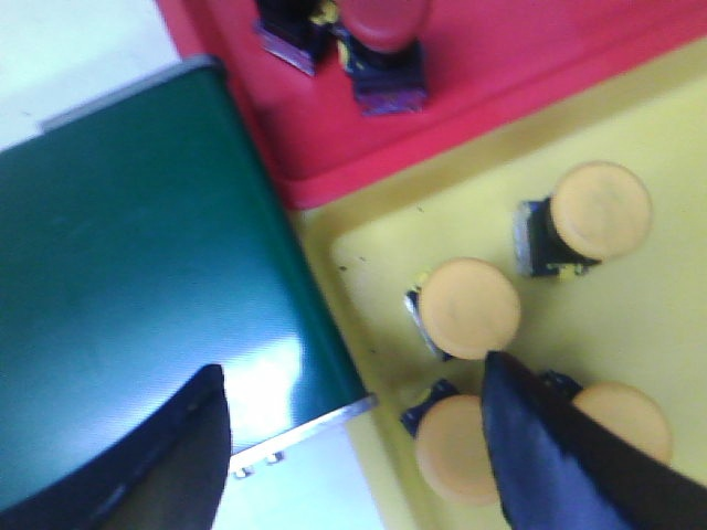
Need to align with the red button at 387,27: what's my horizontal and vertical correction? [centimeters] No need to be exact. Return JSON. Count right and down as positive. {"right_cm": 1, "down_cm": -8}
Should the gripper go up or down in the onboard camera view so it's aimed squarely at the red tray at 504,57? Return JSON. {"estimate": "up"}
Still short of the yellow tray at 626,322 after the jaws advance 7 centimeters straight ahead? Return JSON. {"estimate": true}
Work out how far left or right the yellow button at 470,304 is from the claw. [centimeters] No need to be exact. Return JSON. Positive means right. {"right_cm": 4}
Identify whether the red tray at 504,57 is left or right of the gripper in the image. Return JSON. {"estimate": "right"}
Could you tell me how far to the left or right the yellow tray at 626,322 is from the fingers? [centimeters] No need to be exact. Return JSON. Use signs: + is right. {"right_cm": 14}
